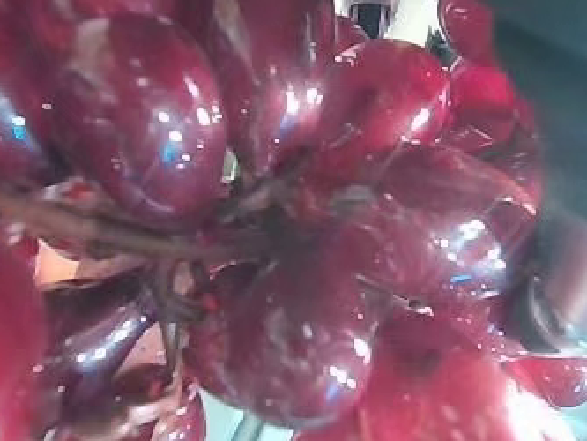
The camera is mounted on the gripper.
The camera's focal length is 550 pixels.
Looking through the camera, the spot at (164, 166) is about 6.9 cm away.
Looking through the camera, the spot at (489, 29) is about 9.2 cm away.
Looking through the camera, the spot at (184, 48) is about 6.6 cm away.
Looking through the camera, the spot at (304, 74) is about 7.2 cm away.
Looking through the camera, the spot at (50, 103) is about 7.0 cm away.
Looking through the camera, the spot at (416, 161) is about 7.4 cm away.
